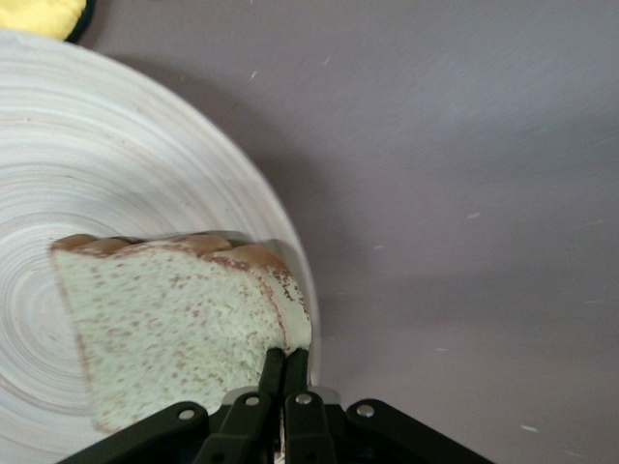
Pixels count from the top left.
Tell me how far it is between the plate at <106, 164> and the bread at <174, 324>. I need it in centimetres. approximately 8.9 cm
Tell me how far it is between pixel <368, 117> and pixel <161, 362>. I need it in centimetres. approximately 16.6 cm
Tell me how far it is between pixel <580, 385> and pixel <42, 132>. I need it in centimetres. approximately 34.7 cm
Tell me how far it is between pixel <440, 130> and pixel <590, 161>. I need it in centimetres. approximately 8.8 cm
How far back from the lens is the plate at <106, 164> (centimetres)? approximately 18.9 cm
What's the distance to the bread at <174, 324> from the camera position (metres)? approximately 0.174 m
